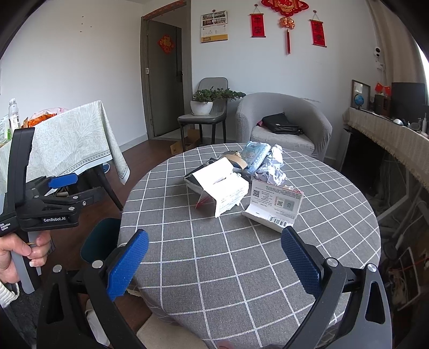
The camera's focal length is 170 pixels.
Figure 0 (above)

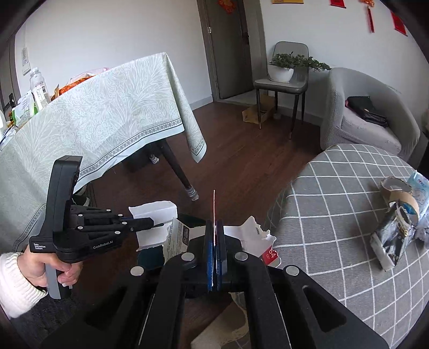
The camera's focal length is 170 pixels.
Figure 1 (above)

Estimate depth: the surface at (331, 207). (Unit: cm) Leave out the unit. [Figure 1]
16
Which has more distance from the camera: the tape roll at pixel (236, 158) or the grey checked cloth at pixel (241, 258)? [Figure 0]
tape roll
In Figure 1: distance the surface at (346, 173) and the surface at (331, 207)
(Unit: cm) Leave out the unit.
8
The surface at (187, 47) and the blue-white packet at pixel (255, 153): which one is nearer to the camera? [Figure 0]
blue-white packet at pixel (255, 153)
